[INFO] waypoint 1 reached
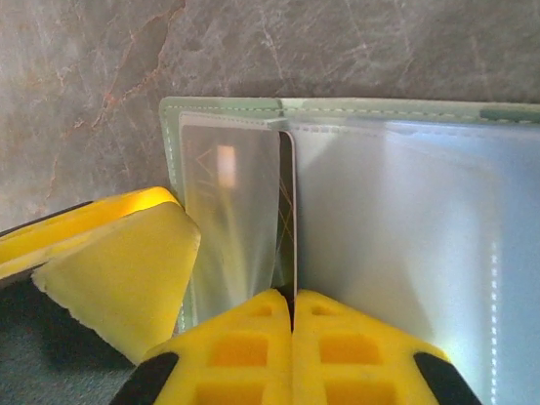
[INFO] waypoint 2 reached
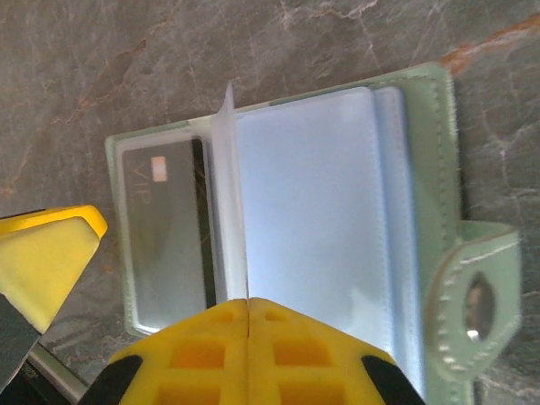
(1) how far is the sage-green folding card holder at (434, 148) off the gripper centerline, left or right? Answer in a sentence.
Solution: The lateral offset of the sage-green folding card holder at (434, 148) from the gripper fingertips is 4.9 cm to the right.
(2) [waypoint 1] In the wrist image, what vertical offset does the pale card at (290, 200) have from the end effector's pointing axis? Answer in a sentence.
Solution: In the gripper's own frame, the pale card at (290, 200)'s up/down displacement from the approach line is 2.5 cm up.
